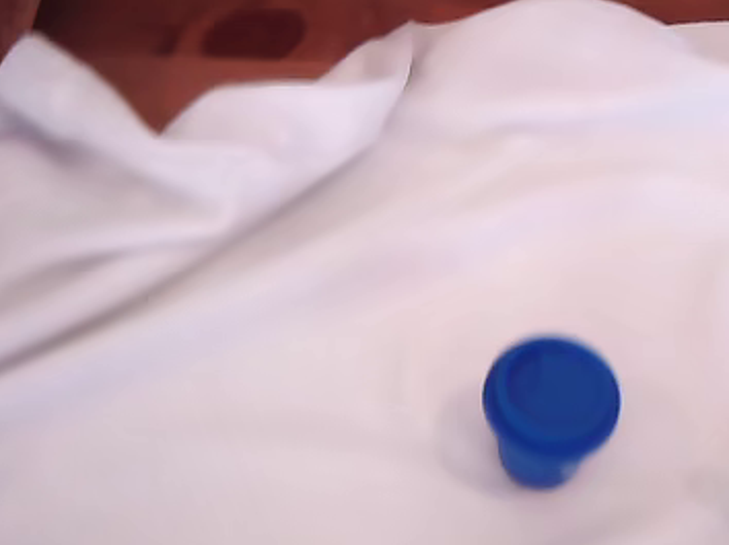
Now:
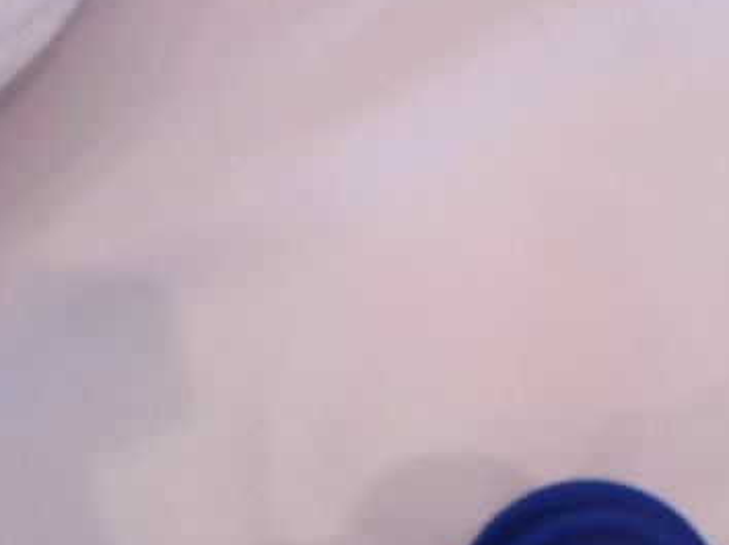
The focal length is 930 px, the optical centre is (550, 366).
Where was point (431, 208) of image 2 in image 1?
[512, 257]
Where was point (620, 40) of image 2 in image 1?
[628, 188]
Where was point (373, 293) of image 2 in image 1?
[474, 294]
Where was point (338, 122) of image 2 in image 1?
[467, 211]
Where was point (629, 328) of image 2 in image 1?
[621, 330]
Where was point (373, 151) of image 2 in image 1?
[484, 226]
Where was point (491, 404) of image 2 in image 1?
hidden
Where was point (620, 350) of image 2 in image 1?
[615, 341]
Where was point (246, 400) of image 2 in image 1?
[394, 338]
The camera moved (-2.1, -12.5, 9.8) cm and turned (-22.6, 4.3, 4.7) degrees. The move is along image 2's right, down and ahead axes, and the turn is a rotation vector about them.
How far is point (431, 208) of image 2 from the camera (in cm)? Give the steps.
In image 1: (512, 257)
Lens distortion: small
Without the rotation = (512, 257) rotated by (22.6, -4.3, -4.7) degrees = (404, -150)
Parallax in y = -150 − 208 = -358 px
Pixels from centre = -150 − 366 = -516 px
Depth = (focal length × move down − pixels from centre × move ahead) ÷ parallax = (930 × (-12.5) − (-516) × 9.8) ÷ (-358) = (-11625 − (-5056.8)) ÷ (-358) = -6568.2 ÷ (-358) = 18.3 cm
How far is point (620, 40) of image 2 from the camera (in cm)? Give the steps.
In image 1: (628, 188)
Lens distortion: small
Without the rotation = (628, 188) rotated by (22.6, -4.3, -4.7) degrees = (530, -251)
Parallax in y = -251 − 40 = -291 px
Pixels from centre = -251 − 366 = -617 px
Depth = (focal length × move down − pixels from centre × move ahead) ÷ parallax = (930 × (-12.5) − (-617) × 9.8) ÷ (-291) = (-11625 − (-6046.6)) ÷ (-291) = -5578.4 ÷ (-291) = 19.2 cm
